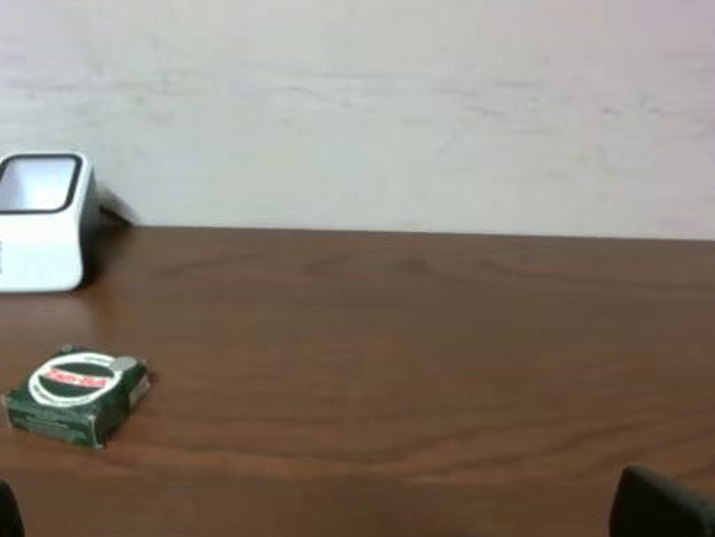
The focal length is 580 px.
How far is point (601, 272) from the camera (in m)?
0.54
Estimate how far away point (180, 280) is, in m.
0.51
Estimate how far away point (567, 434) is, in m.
0.35
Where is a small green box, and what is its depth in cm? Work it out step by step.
Position in the image: (72, 402)
Edge pixels: (19, 383), (133, 406)
Apparent size = sqrt((133 - 19)^2 + (406 - 383)^2) = 116 px
Real size: about 6.7 cm
Depth = focal length * real size / apparent size = 580 * 6.7 / 116 = 33.5 cm
